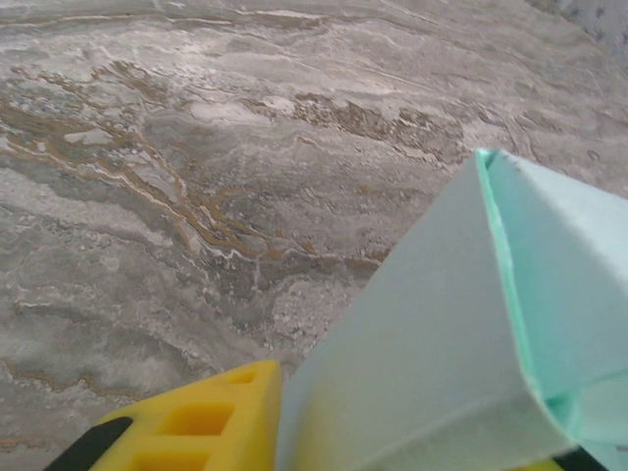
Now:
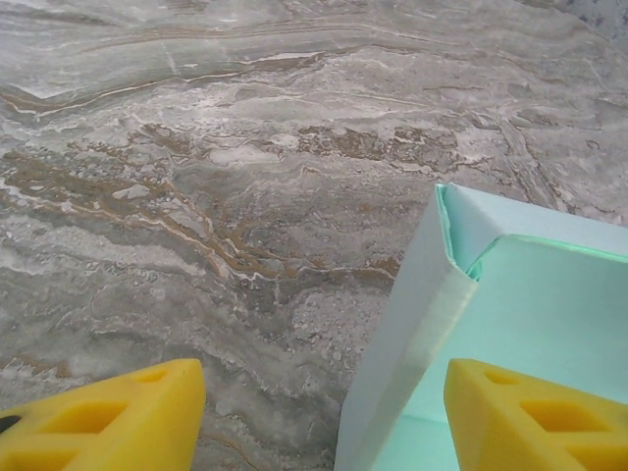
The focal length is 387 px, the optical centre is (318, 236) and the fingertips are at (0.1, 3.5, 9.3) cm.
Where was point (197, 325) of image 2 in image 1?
[156, 306]
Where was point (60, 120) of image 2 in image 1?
[5, 38]
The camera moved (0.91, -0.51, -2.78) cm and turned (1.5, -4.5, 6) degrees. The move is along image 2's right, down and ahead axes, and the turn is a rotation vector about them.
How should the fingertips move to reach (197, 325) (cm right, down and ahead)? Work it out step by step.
Match in image 1: (156, 306)
Lens distortion: small
Without the rotation = (156, 306) rotated by (-1.5, 4.5, -6) degrees = (198, 329)
Parallax in y = 329 - 325 = 4 px, too small to triangulate
Depth: about 16.2 cm
Right of the camera = (x - centre x) * depth / focal length = (197 - 318) * 16.2 / 387 = -5.1 cm
Down from the camera = (y - centre y) * depth / focal length = (325 - 236) * 16.2 / 387 = 3.7 cm
From the fingertips = (right, down, depth) - fingertips = (-5.1, 3.7, 16.2) - (0.1, 3.5, 9.3) = (-5.2, 0.2, 6.9) cm
Between the fingers? no
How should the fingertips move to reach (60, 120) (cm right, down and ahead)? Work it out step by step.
Match in image 1: (5, 38)
Lens distortion: small
Without the rotation = (5, 38) rotated by (-1.5, 4.5, -6) degrees = (39, 91)
Parallax in y = 91 - 120 = -29 px
Pixels from centre = 91 - 236 = -145 px
Depth = (focal length * move down - pixels from centre * move ahead) / parallax = (387 * (-0.51) - (-145) * (-2.78)) / (-29) = (-197.37 - 403.1) / (-29) = -600.47 / (-29) = 20.7 cm
Right of the camera: about -14.1 cm
Down from the camera: about -6.3 cm
From the fingertips = (right, down, depth) - fingertips = (-14.1, -6.3, 20.7) - (0.1, 3.5, 9.3) = (-14.2, -9.8, 11.4) cm
Between the fingers? no
